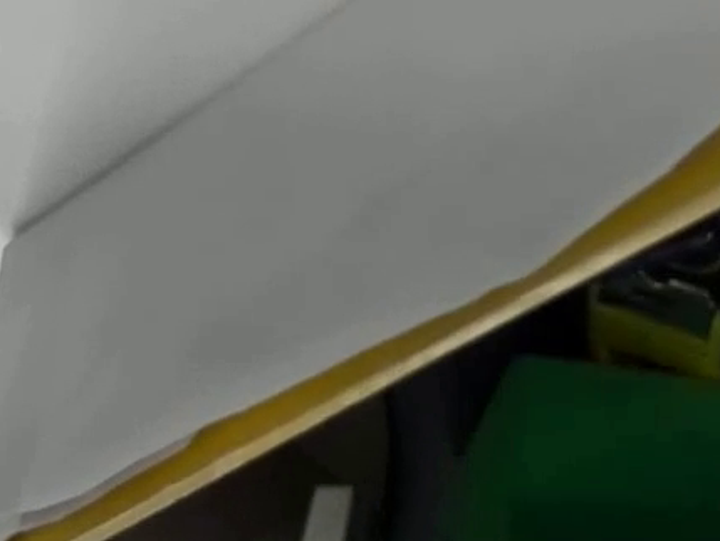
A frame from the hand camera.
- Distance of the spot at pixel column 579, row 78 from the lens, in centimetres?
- 16.2 centimetres
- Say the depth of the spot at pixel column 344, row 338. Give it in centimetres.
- 15.9 centimetres
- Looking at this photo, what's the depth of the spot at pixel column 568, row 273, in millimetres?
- 140 millimetres
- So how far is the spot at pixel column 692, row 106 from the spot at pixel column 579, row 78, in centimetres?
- 2.4 centimetres
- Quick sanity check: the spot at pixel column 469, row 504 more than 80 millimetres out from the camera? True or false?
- true
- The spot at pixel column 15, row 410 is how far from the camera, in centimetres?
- 20.8 centimetres
